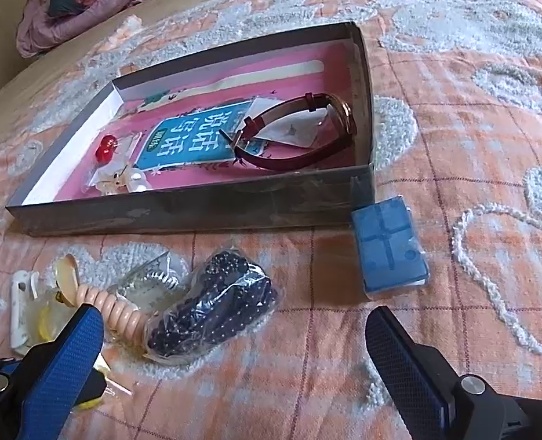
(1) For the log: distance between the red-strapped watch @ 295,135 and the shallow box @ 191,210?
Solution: ~3.8 in
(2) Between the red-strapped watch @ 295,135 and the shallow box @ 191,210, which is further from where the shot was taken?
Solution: the red-strapped watch
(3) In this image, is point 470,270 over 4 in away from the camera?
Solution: yes
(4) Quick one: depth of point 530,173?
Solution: ~7.0 in
